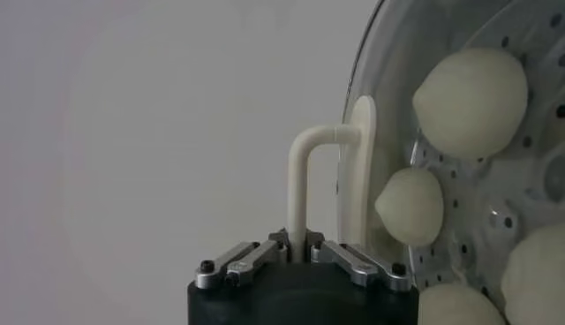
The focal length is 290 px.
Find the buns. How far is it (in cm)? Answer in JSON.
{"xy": [471, 99], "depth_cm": 17.3}
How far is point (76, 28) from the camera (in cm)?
47.2
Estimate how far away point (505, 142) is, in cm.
17.8
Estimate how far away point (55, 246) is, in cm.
53.5
